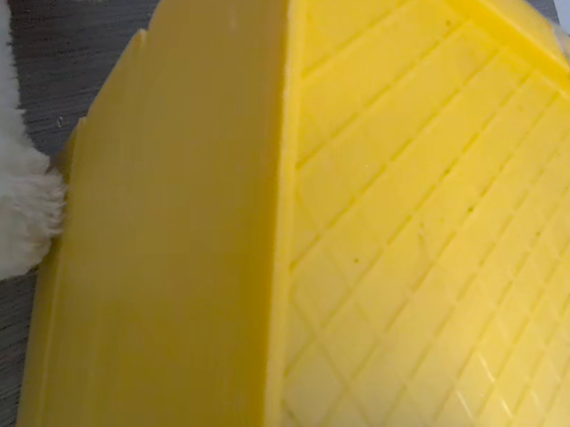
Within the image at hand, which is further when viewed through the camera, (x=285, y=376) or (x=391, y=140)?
(x=391, y=140)

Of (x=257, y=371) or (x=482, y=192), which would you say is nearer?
(x=257, y=371)

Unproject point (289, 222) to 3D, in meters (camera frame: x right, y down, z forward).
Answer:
(0.001, 0.002, 0.075)

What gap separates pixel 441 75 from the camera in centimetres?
10.9

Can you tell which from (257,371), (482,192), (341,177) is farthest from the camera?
(482,192)

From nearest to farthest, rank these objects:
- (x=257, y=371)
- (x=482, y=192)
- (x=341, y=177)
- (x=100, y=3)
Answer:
(x=257, y=371) < (x=341, y=177) < (x=482, y=192) < (x=100, y=3)

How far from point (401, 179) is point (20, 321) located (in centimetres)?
21.9

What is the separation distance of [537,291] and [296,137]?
73 mm

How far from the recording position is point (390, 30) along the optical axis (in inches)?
4.04

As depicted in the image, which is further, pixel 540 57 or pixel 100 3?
pixel 100 3

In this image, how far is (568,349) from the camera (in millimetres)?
114

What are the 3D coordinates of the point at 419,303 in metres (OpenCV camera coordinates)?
(0.026, 0.016, 0.091)

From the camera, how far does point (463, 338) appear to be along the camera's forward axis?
0.095 meters

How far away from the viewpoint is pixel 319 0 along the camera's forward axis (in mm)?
93

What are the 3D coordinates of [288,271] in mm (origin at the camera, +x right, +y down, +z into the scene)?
(1, 9, 75)

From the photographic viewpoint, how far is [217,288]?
0.082m

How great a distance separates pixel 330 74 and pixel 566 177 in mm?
80

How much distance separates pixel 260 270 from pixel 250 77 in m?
0.034

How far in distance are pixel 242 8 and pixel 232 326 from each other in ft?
0.187

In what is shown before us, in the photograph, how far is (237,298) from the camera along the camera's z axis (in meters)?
0.076

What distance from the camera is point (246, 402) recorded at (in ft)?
0.224

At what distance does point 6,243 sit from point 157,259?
0.107 meters

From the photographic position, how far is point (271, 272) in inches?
2.80
